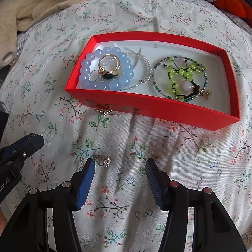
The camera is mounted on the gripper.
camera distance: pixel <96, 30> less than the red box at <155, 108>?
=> nope
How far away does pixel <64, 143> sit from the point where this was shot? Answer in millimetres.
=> ~154 mm
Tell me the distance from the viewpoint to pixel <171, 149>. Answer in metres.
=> ~0.127 m
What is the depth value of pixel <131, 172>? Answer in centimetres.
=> ~13.4 cm
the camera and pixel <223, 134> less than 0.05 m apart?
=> nope
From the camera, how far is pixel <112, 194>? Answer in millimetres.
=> ~128 mm
